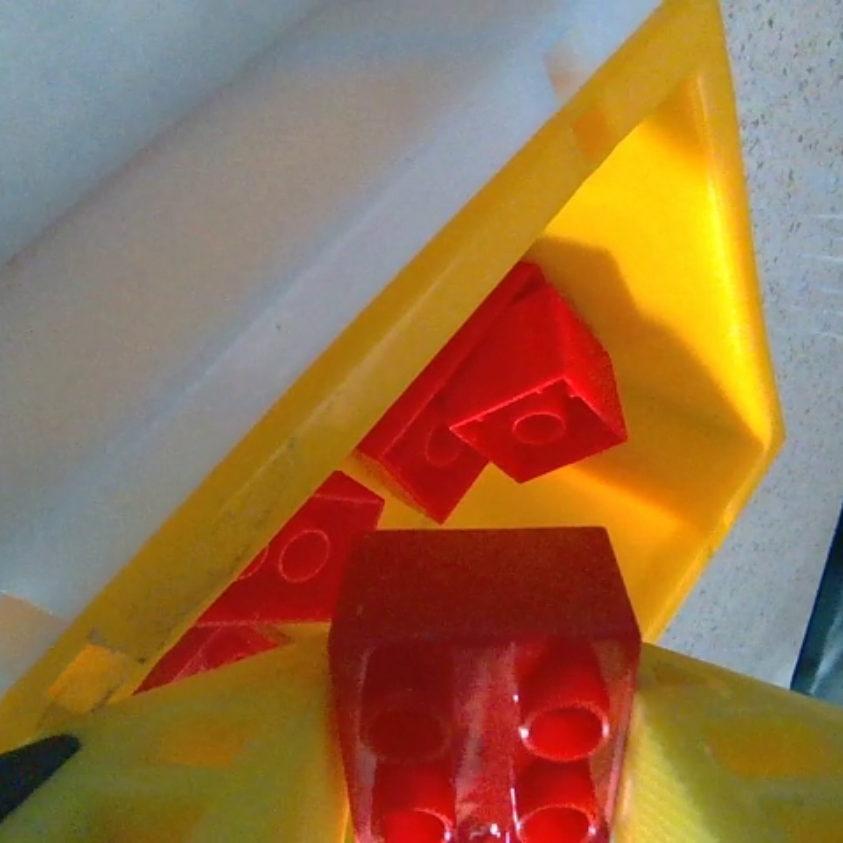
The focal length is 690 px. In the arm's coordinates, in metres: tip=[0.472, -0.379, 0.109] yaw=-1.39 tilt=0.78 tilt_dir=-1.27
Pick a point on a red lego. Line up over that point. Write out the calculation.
Red lego: at (489, 650)
Where the gripper would land: (204, 468)
Offset right in the picture ≈ -0.013 m (measured in the arm's xy plane; from this camera angle, the point appears right of the landing spot)
Offset up in the picture ≈ 0.020 m (measured in the arm's xy plane; from this camera angle, the point appears below the landing spot)
Picture right, in the arm's axes = (cos(yaw), sin(yaw)) = (cos(-1.39), sin(-1.39)) = (0.180, -0.984)
Picture up, in the arm's axes = (-sin(yaw), cos(yaw)) = (0.984, 0.180)
Move = offset right × picture right + offset up × picture up = -0.013 × (0.180, -0.984) + 0.020 × (0.984, 0.180) = (0.017, 0.016) m
Goal = tip + move = (0.472, -0.379) + (0.017, 0.016) = (0.489, -0.363) m
Length of the move = √(0.017² + 0.016²) = 0.023 m
Lined up already (within 0.02 m)? 0.023 ≥ 0.02, so no
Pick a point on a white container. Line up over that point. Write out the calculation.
White container: at (171, 229)
Where the gripper would land: (204, 468)
Offset right in the picture ≈ -0.013 m
Offset up in the picture ≈ 0.055 m
Picture right, in the arm's axes = (cos(yaw), sin(yaw)) = (cos(-1.39), sin(-1.39)) = (0.180, -0.984)
Picture up, in the arm's axes = (-sin(yaw), cos(yaw)) = (0.984, 0.180)
Move = offset right × picture right + offset up × picture up = -0.013 × (0.180, -0.984) + 0.055 × (0.984, 0.180) = (0.052, 0.023) m
Goal = tip + move = (0.472, -0.379) + (0.052, 0.023) = (0.524, -0.356) m
Length of the move = √(0.052² + 0.023²) = 0.057 m
Lined up already (within 0.02 m)? 0.057 ≥ 0.02, so no
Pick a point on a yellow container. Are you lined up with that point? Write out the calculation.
Yellow container: at (689, 229)
Where the gripper would land: (204, 468)
Offset right in the picture ≈ 0.069 m
Offset up in the picture ≈ 0.051 m
Picture right, in the arm's axes = (cos(yaw), sin(yaw)) = (cos(-1.39), sin(-1.39)) = (0.180, -0.984)
Picture up, in the arm's axes = (-sin(yaw), cos(yaw)) = (0.984, 0.180)
Move = offset right × picture right + offset up × picture up = 0.069 × (0.180, -0.984) + 0.051 × (0.984, 0.180) = (0.063, -0.059) m
Goal = tip + move = (0.472, -0.379) + (0.063, -0.059) = (0.535, -0.438) m
Length of the move = √(0.063² + (-0.059)²) = 0.086 m
Lined up (within 0.02 m)? 0.086 ≥ 0.02, so no
